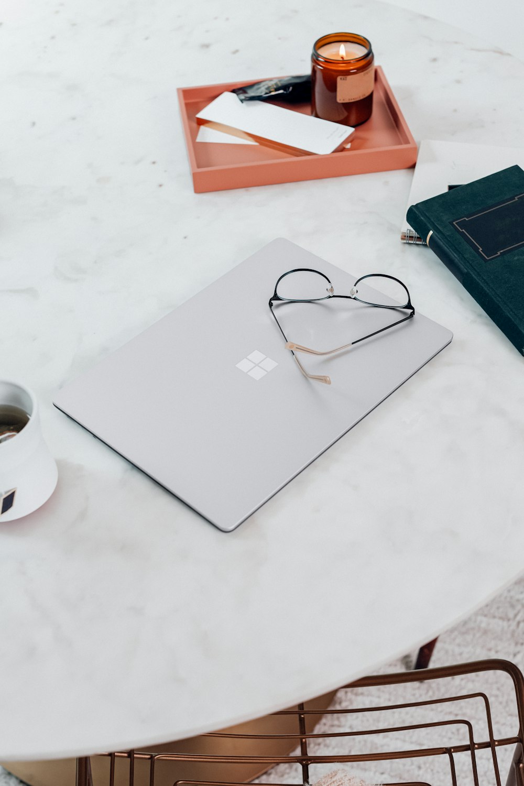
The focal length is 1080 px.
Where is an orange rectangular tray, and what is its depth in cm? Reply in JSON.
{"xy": [288, 167], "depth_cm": 113.9}
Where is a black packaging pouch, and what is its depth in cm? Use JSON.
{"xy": [278, 89], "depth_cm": 121.9}
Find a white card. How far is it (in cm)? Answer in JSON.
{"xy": [275, 124], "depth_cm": 119.4}
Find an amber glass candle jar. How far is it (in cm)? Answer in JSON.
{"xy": [342, 78], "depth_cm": 114.4}
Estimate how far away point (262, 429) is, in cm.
91.8
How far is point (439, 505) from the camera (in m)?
0.885
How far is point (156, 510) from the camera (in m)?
0.886
